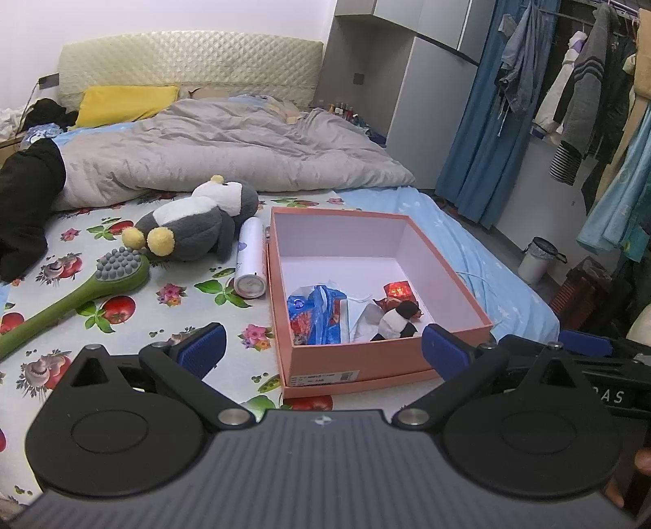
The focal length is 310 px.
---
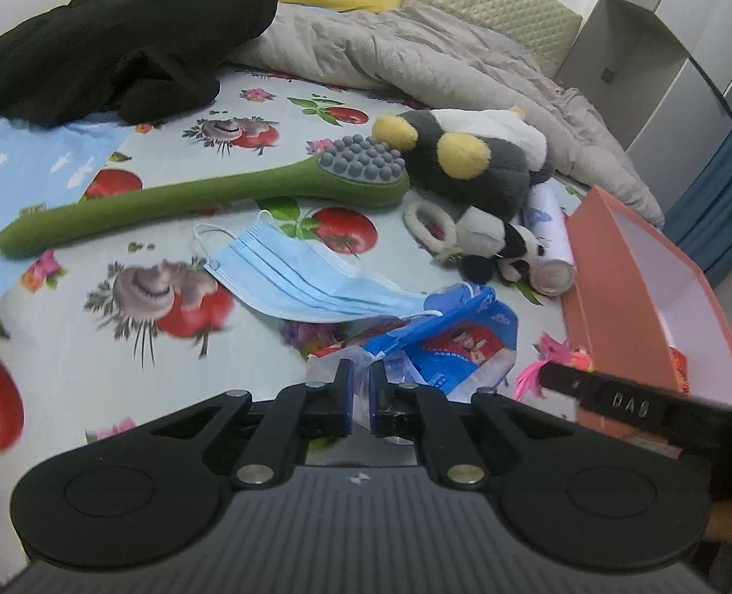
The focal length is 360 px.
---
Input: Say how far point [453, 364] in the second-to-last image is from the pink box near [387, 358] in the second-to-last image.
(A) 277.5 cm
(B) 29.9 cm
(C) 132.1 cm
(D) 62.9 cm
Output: (B) 29.9 cm
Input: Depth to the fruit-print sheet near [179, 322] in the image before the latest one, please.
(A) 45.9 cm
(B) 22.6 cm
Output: (A) 45.9 cm
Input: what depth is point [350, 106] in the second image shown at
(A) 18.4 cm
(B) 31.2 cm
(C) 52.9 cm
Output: (C) 52.9 cm
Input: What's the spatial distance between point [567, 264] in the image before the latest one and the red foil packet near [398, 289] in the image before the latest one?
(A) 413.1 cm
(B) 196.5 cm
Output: (B) 196.5 cm
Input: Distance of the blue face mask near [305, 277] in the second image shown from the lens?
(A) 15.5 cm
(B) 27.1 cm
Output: (B) 27.1 cm
